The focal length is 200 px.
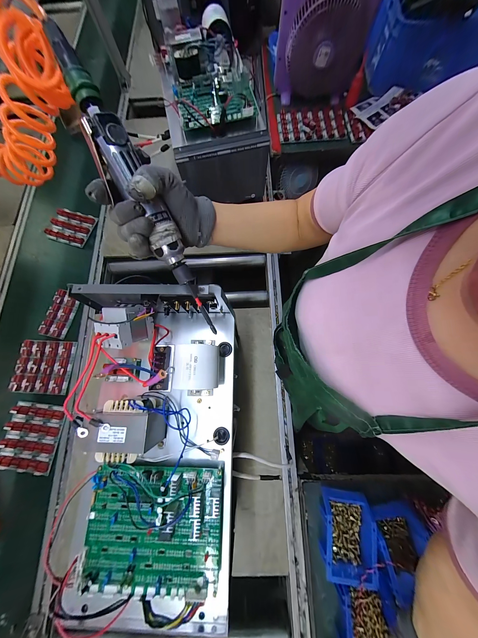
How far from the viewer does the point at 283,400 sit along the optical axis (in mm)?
620

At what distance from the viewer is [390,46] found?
75.8 cm

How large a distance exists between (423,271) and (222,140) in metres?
0.61

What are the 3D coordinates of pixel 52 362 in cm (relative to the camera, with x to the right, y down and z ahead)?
(-59.9, 14.0, 65.2)

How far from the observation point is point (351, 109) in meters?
0.83

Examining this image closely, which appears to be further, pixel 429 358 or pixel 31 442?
pixel 31 442

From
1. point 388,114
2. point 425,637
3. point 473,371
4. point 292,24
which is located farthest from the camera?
point 388,114

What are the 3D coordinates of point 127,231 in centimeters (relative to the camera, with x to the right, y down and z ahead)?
(-12.1, -9.6, 22.2)

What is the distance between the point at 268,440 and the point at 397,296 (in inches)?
22.52

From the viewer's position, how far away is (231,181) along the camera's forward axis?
2.120 ft

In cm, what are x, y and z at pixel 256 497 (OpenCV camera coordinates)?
(4.9, 49.3, 56.1)

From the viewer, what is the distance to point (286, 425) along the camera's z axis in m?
0.61

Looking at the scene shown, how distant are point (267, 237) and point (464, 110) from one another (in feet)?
0.74

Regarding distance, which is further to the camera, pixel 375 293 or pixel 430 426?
pixel 375 293

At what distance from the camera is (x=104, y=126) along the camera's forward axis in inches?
7.94

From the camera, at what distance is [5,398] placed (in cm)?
67.0

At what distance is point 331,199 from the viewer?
24.5 centimetres

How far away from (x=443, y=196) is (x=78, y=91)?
337mm

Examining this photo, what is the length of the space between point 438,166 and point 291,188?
3.246 ft

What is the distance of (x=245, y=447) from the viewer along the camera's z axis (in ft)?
1.91

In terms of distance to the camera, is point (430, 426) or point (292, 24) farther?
point (292, 24)

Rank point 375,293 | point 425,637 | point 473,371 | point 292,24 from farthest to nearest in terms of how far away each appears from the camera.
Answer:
point 292,24 > point 425,637 > point 375,293 > point 473,371

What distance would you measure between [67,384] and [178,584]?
1.955 ft
